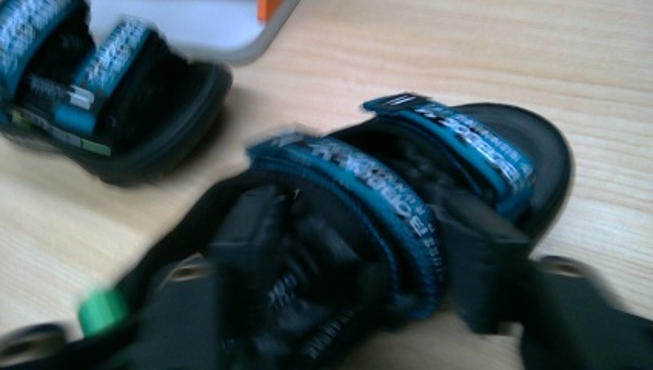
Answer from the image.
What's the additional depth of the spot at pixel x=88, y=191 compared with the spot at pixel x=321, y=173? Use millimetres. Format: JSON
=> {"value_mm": 120}
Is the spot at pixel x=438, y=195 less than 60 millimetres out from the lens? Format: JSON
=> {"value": false}
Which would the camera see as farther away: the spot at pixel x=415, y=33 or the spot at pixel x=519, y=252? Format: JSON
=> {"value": "spot at pixel x=415, y=33"}
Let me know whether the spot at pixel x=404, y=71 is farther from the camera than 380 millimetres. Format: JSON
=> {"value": false}
